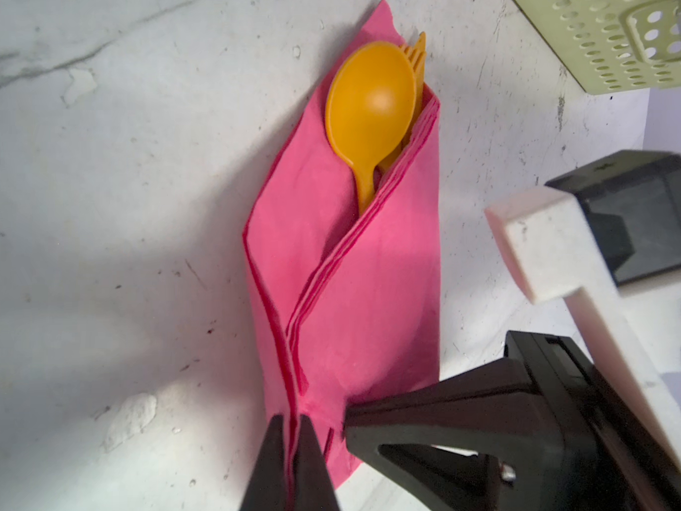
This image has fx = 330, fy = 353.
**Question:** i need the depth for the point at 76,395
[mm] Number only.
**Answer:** 88

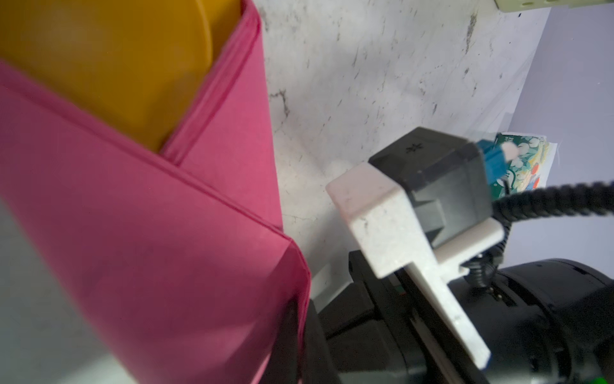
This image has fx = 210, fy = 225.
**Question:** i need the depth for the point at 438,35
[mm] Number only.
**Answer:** 155

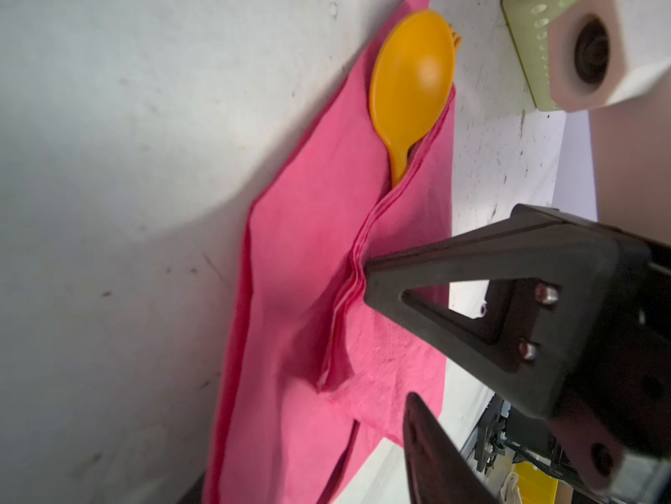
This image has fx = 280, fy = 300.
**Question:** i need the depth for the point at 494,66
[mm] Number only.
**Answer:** 209

